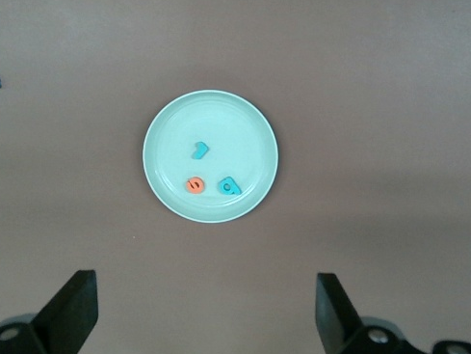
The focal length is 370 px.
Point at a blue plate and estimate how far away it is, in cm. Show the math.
Position in the image: (211, 136)
Edges: (143, 156), (277, 156)
Size in the image = 277 - 143 = 134 px
Real size ~ 19.9 cm
Distance = focal length * real size / size in the image = 370 * 19.9 / 134 = 54.9 cm
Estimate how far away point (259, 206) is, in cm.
58.6
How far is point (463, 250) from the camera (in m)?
0.588
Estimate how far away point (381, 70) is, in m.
0.548
